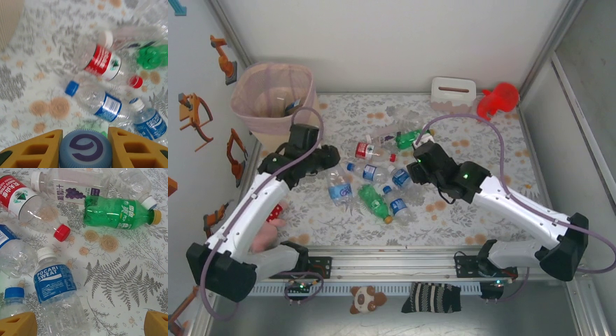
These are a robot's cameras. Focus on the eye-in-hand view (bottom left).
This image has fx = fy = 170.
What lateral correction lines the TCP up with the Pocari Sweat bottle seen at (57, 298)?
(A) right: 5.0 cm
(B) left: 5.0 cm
B
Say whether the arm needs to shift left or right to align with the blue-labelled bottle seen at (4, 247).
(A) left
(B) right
A
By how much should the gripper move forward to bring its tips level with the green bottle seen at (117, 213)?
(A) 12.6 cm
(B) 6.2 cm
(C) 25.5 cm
C
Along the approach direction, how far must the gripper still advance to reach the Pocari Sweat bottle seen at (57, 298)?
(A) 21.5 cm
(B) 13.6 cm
B
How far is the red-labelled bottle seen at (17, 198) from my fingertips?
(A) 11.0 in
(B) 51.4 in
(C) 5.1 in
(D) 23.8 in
A
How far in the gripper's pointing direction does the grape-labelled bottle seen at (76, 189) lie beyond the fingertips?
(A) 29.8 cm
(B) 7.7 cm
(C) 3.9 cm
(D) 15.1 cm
A
